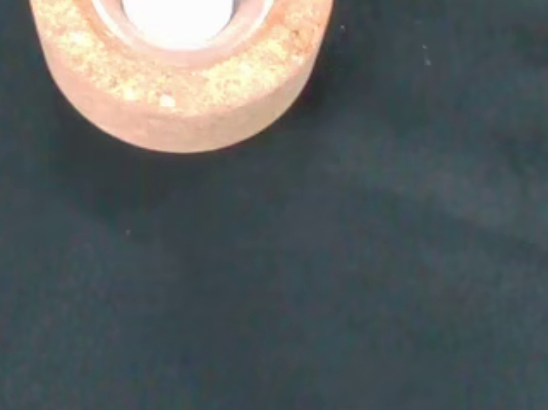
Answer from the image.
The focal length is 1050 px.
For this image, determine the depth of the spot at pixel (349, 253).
28.1 cm

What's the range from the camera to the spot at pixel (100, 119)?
27.6 cm

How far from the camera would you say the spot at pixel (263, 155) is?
28.7 cm

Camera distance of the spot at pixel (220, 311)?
27.2 cm

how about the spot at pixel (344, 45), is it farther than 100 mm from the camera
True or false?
true

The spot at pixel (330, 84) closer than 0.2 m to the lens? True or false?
false

